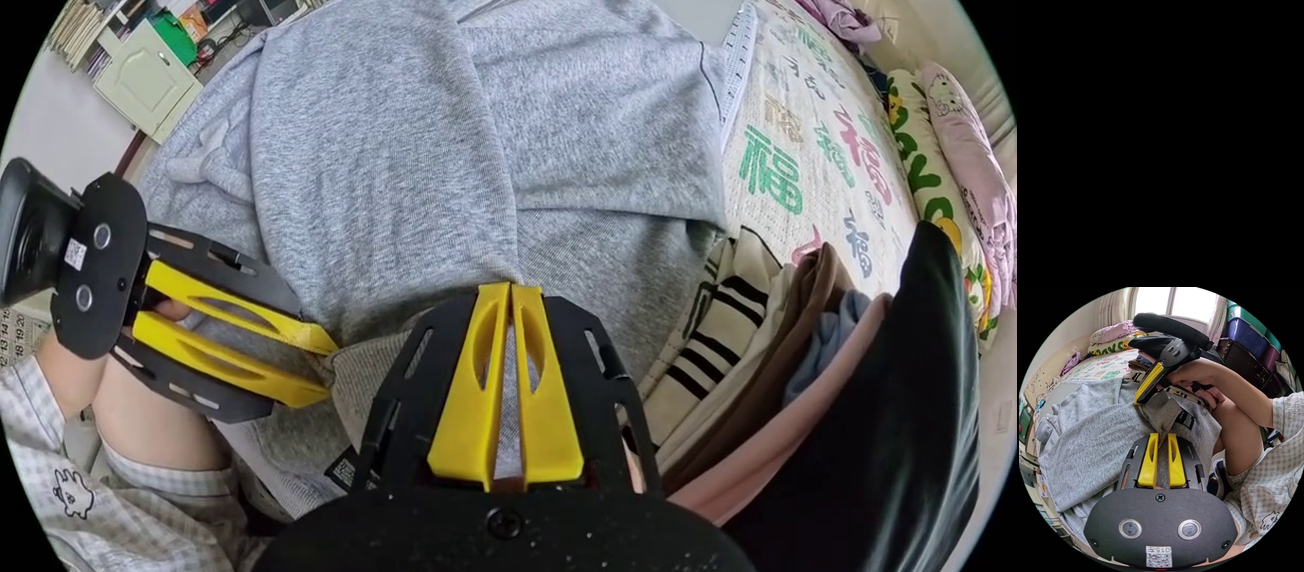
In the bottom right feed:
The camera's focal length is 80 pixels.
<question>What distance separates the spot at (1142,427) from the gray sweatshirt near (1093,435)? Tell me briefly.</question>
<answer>About 14.0 centimeters apart.</answer>
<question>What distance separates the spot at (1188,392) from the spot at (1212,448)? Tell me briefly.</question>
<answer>About 22.3 centimeters apart.</answer>
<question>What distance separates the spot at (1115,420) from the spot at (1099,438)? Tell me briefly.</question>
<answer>About 6.4 centimeters apart.</answer>
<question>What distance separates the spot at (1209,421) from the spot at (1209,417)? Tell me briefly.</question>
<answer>About 1.7 centimeters apart.</answer>
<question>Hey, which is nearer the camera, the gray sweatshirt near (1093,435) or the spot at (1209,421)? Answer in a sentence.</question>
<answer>The nearer one is the gray sweatshirt near (1093,435).</answer>
